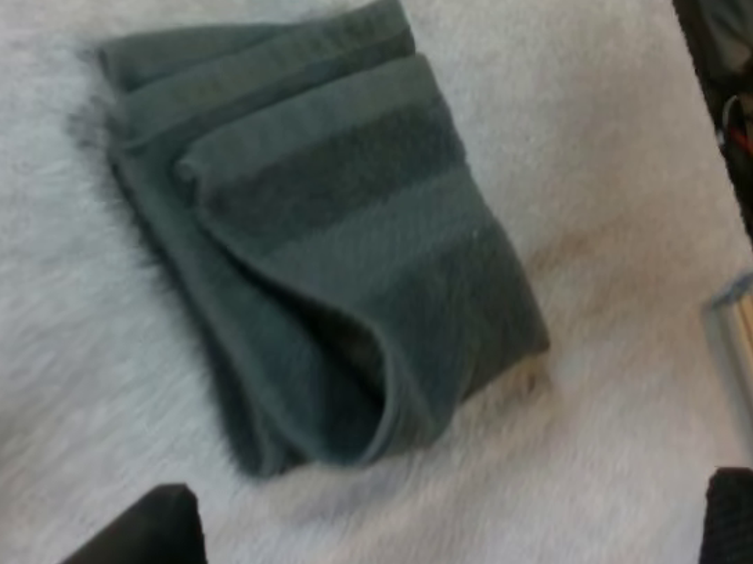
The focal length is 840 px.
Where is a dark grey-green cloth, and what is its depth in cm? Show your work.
Position in the image: (288, 159)
Opposite edges: (232, 26), (417, 445)
Size in pixels = √((417 - 232)² + (445 - 26)²) = 458 px
Physical size ≈ 16.0 cm
Distance = focal length × physical size / size in pixels = 840 × 16.0 / 458 = 29.3 cm
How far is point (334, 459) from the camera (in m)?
0.260
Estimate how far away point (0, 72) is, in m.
0.245
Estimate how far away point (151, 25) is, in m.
0.281
